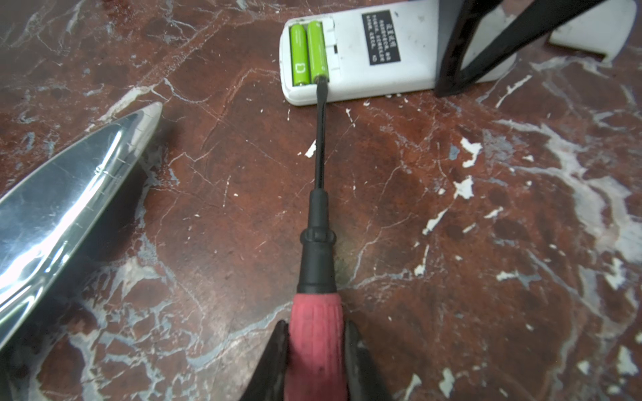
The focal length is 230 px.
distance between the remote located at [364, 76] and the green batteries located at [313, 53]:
1.3 inches
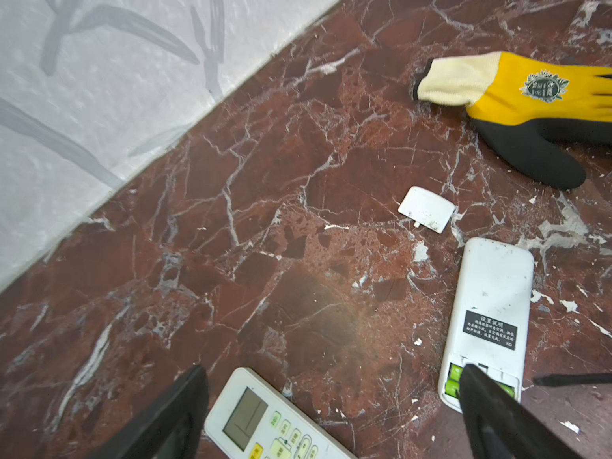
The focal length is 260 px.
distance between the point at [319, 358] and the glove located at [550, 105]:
12.6 inches
